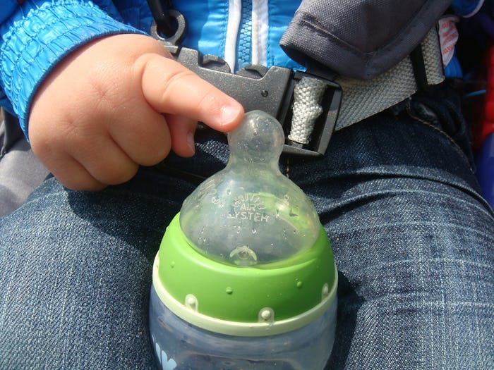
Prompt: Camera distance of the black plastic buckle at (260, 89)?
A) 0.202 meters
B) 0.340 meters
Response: B

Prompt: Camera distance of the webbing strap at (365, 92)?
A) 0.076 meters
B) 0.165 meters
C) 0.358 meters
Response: C

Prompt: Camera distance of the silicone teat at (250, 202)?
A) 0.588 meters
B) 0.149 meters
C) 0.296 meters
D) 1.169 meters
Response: C

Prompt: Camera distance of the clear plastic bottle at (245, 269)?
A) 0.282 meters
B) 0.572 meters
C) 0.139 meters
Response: A

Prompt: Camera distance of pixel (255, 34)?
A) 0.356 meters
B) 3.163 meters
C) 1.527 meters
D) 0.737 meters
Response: A

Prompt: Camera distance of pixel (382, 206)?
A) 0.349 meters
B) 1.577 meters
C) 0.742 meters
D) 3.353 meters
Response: A

